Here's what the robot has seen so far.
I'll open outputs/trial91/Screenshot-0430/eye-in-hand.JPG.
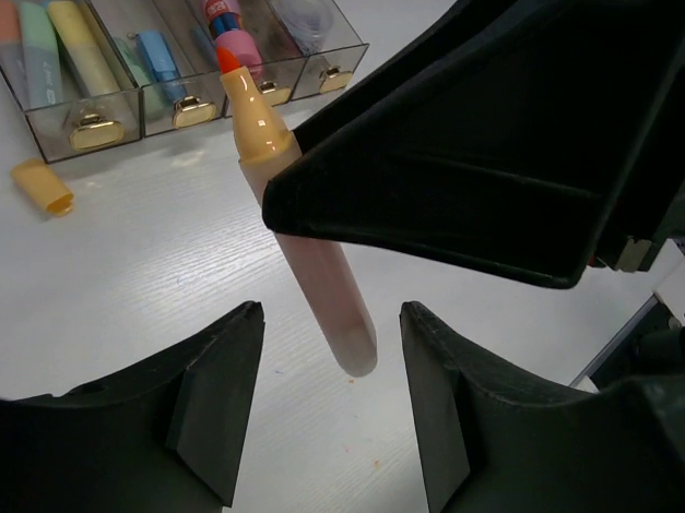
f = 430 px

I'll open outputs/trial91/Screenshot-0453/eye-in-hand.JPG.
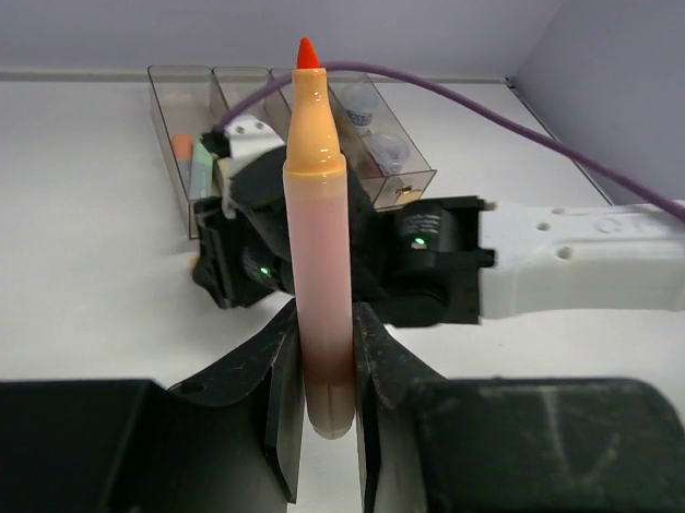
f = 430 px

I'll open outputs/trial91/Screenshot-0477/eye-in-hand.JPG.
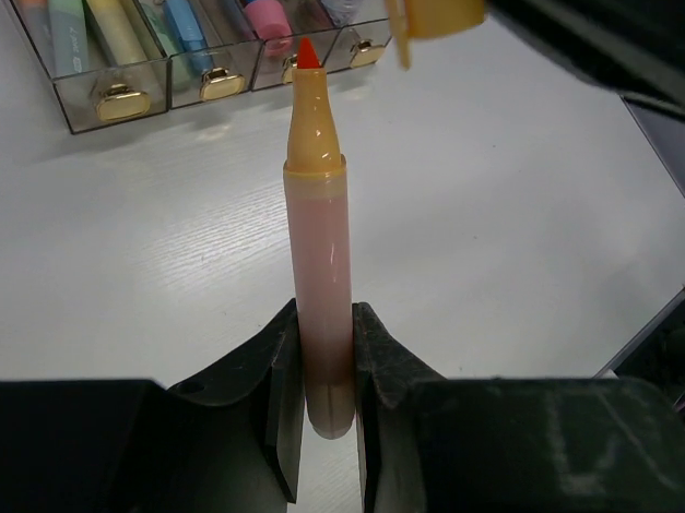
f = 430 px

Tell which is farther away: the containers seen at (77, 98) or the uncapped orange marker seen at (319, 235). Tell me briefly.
The more distant is the containers.
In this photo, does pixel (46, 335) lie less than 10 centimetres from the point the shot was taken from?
no
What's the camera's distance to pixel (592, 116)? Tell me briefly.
Depth: 60.2 centimetres.
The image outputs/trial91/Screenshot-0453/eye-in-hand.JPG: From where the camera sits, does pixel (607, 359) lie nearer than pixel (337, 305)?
no
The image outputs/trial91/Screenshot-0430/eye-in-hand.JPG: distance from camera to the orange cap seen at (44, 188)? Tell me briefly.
Roughly 31.5 centimetres from the viewpoint.
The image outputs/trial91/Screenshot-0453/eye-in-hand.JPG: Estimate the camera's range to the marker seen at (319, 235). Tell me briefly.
Roughly 9.4 centimetres from the viewpoint.
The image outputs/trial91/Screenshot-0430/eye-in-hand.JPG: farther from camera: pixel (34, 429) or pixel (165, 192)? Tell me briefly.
Pixel (165, 192).
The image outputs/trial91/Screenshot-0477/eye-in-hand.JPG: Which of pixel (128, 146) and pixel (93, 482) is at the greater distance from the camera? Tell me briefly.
Pixel (128, 146), it's more distant.
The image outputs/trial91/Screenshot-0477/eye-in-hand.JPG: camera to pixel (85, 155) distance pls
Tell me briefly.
Pixel (85, 155) sits about 33.1 centimetres away.
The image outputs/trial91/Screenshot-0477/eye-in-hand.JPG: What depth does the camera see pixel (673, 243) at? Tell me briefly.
58.1 centimetres or so.
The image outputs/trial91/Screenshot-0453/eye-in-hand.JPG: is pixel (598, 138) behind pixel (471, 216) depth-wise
yes
